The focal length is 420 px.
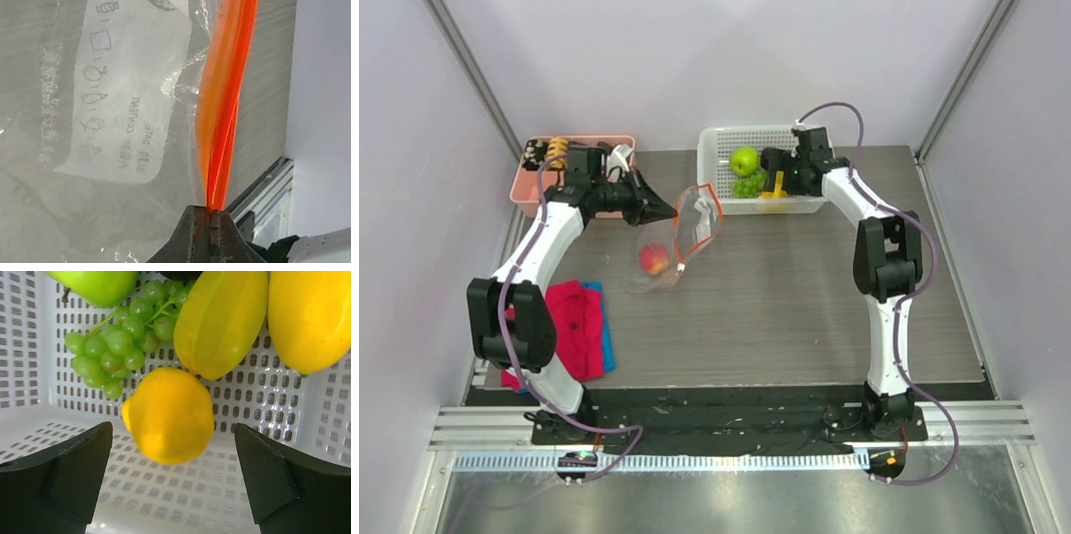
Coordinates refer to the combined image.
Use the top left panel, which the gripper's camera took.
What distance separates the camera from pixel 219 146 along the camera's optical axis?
14.3 cm

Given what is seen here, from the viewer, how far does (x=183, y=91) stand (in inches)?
20.32

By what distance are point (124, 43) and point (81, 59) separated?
5.7 cm

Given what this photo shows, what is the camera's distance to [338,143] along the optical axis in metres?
0.84

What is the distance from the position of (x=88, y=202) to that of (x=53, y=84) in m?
0.12

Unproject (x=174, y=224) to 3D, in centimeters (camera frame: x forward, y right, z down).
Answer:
(55.9, -0.2, 12.4)

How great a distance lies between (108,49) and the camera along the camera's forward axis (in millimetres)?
404

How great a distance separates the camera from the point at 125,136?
1.464ft

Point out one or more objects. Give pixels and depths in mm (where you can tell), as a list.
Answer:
- white printed label (125, 73): 429 mm
- orange strip (232, 62): 149 mm
- clear film (2, 116)

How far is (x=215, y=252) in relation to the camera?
0.10 meters

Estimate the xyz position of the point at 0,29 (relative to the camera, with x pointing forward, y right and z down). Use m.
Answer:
(0.314, -0.123, -0.071)

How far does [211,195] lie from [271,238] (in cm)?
81.6

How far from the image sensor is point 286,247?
2.061ft

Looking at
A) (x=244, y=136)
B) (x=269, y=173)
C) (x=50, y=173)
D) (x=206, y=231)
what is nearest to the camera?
(x=206, y=231)

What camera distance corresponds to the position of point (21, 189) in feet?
1.16

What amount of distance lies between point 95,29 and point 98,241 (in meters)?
0.21

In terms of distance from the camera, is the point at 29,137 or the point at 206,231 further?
the point at 29,137

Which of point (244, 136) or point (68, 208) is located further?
point (244, 136)
